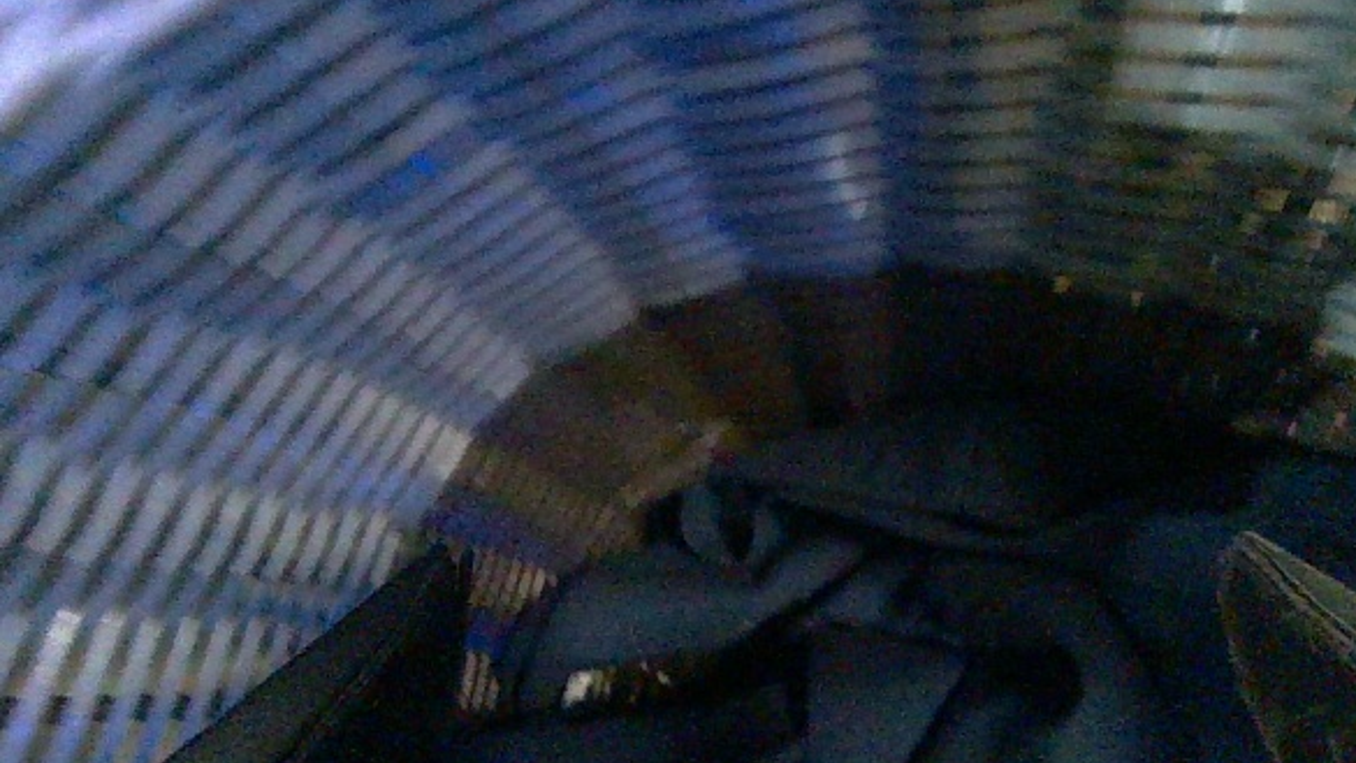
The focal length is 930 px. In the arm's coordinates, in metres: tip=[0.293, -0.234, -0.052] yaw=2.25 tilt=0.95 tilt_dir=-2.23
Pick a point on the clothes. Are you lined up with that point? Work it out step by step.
Clothes: at (881, 717)
Where the gripper would land if lowered straight down: (953, 664)
Error right in the image ≈ -0.018 m
Error up in the image ≈ -0.013 m
Image right, in the arm's axes = (cos(yaw), sin(yaw)) = (cos(2.25), sin(2.25)) = (-0.628, 0.778)
Image up, in the arm's axes = (-sin(yaw), cos(yaw)) = (-0.778, -0.628)
Move = error right × image right + error up × image up = -0.018 × (-0.628, 0.778) + (-0.013) × (-0.778, -0.628) = (0.021, -0.006) m
New position = tip + move = (0.293, -0.234) + (0.021, -0.006) = (0.314, -0.240) m
Length of the move = √(0.021² + (-0.006)²) = 0.022 m
Lined up (within 0.02 m)? 0.022 ≥ 0.02, so no
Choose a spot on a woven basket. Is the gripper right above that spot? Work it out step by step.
Woven basket: at (467, 135)
Where the gripper would land if lowered straight down: (953, 664)
Error right in the image ≈ -0.075 m
Error up in the image ≈ 0.090 m
Image right, in the arm's axes = (cos(yaw), sin(yaw)) = (cos(2.25), sin(2.25)) = (-0.628, 0.778)
Image up, in the arm's axes = (-sin(yaw), cos(yaw)) = (-0.778, -0.628)
Move = error right × image right + error up × image up = -0.075 × (-0.628, 0.778) + 0.090 × (-0.778, -0.628) = (-0.023, -0.115) m
New position = tip + move = (0.293, -0.234) + (-0.023, -0.115) = (0.270, -0.349) m
Length of the move = √((-0.023)² + (-0.115)²) = 0.117 m
Lined up (within 0.02 m)? 0.117 ≥ 0.02, so no
